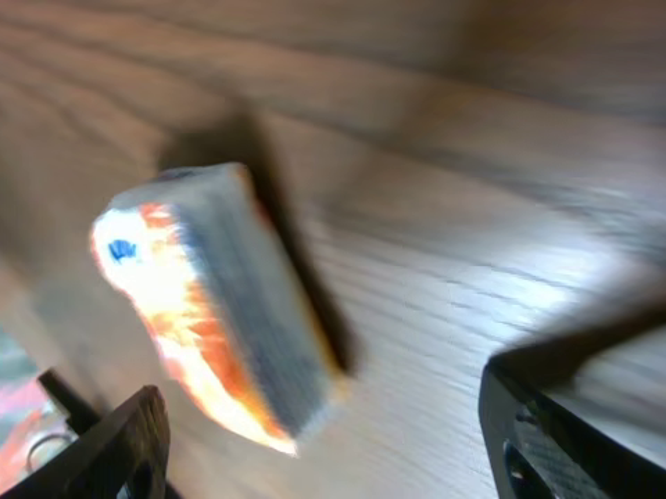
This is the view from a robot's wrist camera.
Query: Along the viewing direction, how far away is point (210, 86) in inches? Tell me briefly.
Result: Maybe 4.1 inches.
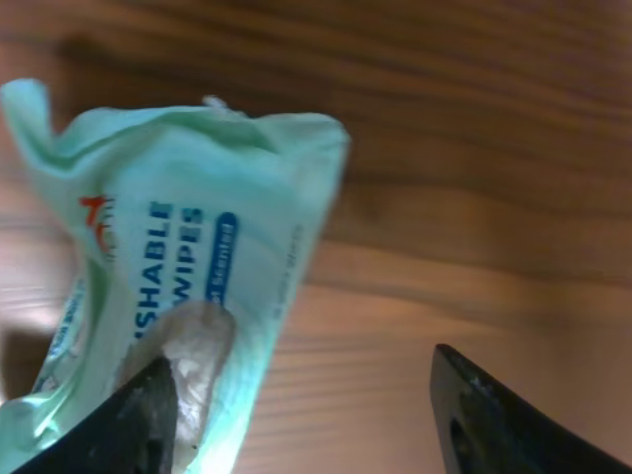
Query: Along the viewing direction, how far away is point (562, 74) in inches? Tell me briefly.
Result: Maybe 5.9 inches.
